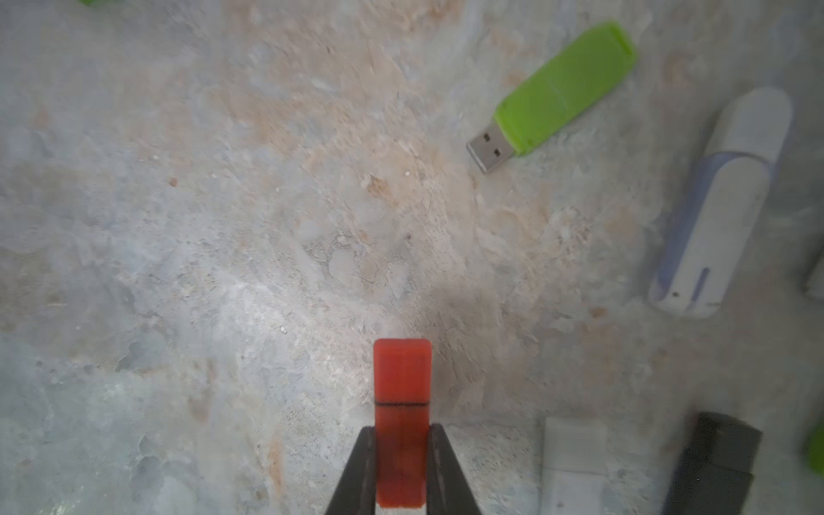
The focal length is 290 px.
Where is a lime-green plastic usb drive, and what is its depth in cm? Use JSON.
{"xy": [565, 85], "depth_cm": 9.5}
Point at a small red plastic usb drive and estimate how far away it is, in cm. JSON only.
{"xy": [402, 379], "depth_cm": 8.3}
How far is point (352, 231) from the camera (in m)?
0.118
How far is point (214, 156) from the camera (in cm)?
12.2
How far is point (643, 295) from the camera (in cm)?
10.6
